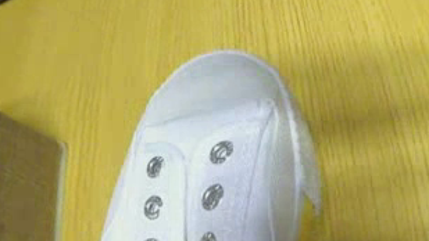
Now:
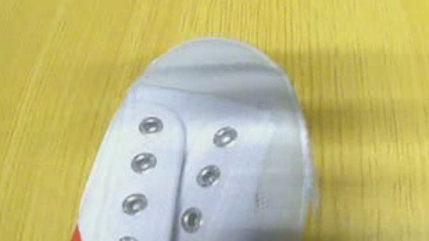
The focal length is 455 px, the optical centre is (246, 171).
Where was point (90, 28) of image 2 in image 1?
out of view
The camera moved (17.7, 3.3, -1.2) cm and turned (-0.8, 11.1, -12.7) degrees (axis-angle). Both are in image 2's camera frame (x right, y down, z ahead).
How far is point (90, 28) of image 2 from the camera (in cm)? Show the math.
In image 1: out of view, so can't triangulate
Depth ≈ 26.5 cm
